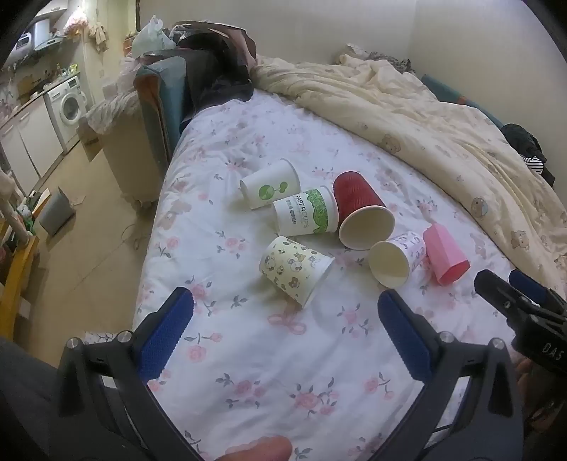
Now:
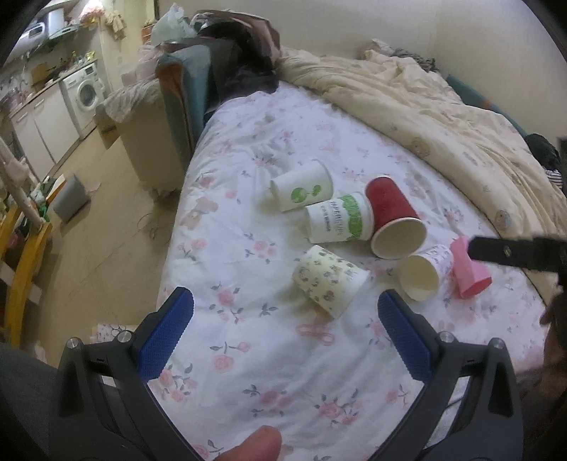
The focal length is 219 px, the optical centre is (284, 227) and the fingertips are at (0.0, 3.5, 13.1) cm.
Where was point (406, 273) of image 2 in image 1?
[375, 261]
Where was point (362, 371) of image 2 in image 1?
[337, 360]
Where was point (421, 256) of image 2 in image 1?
[389, 242]
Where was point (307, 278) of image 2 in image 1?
[273, 266]
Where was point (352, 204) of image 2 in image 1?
[317, 197]
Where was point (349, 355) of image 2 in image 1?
[322, 344]
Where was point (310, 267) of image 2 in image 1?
[275, 256]
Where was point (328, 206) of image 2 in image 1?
[293, 200]
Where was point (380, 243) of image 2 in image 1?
[347, 233]
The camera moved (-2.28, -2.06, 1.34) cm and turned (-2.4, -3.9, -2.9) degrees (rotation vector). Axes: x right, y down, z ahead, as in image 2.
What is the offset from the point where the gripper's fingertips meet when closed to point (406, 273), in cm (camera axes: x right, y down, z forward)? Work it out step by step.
In image 1: (375, 261)
Lens distortion: too large to triangulate
Estimated depth ~ 27.1 cm
Right of the camera ~ 17.2 cm
Down from the camera ~ 6.5 cm
Offset = (right, down, depth) - fingertips = (17.2, 6.5, 27.1) - (0.0, 3.5, 13.1) = (17.2, 3.0, 14.0) cm
Between the fingers? no
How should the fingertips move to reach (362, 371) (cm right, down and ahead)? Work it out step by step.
In image 1: (337, 360)
Lens distortion: too large to triangulate
Estimated depth ~ 20.5 cm
Right of the camera ~ 9.2 cm
Down from the camera ~ 16.9 cm
Offset = (right, down, depth) - fingertips = (9.2, 16.9, 20.5) - (0.0, 3.5, 13.1) = (9.2, 13.4, 7.4) cm
Between the fingers? no
